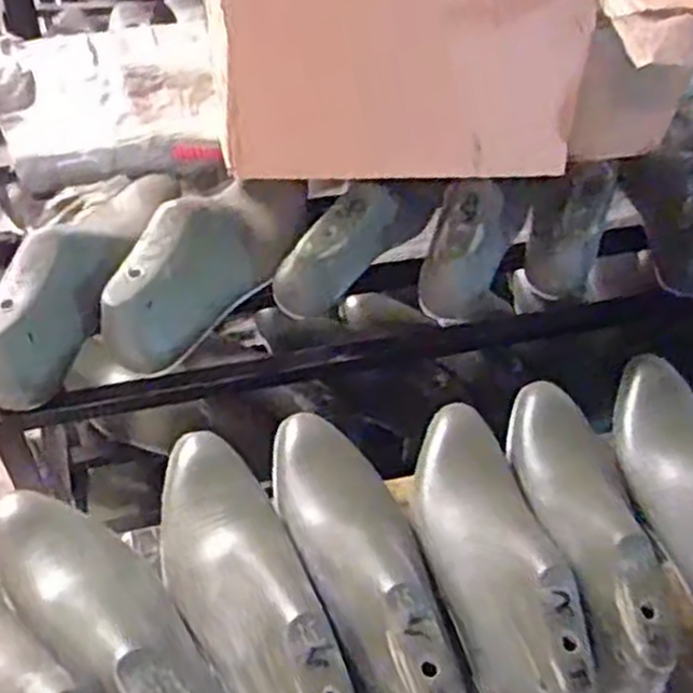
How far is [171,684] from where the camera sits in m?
0.402

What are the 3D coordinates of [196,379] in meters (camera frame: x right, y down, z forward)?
(-0.133, 0.031, 0.727)

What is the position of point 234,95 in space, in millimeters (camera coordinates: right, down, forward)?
(-84, -185, 629)

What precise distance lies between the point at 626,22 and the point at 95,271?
43.4 centimetres

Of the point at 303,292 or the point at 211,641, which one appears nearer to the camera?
the point at 211,641

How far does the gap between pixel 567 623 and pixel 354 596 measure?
11.9cm

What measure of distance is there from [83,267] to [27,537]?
0.245 meters

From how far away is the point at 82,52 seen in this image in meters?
0.886

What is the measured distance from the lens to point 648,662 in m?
0.444

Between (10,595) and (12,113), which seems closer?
(10,595)

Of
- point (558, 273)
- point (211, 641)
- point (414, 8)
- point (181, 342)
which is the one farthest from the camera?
point (558, 273)

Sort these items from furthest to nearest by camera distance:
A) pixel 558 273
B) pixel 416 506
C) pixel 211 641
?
1. pixel 558 273
2. pixel 416 506
3. pixel 211 641

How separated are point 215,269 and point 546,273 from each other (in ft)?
1.014

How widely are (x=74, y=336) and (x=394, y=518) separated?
0.313m

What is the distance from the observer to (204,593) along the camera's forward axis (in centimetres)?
48.4

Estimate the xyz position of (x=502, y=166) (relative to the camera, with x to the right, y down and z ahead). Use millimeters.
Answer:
(124, -141, 672)

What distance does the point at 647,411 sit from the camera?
61.8cm

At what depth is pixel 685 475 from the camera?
55.3cm

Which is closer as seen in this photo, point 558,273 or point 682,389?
point 682,389

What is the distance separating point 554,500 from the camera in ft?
1.741

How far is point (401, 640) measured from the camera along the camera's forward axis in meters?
0.425

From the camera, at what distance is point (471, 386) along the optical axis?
3.014 ft

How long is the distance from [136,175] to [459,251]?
0.329 meters
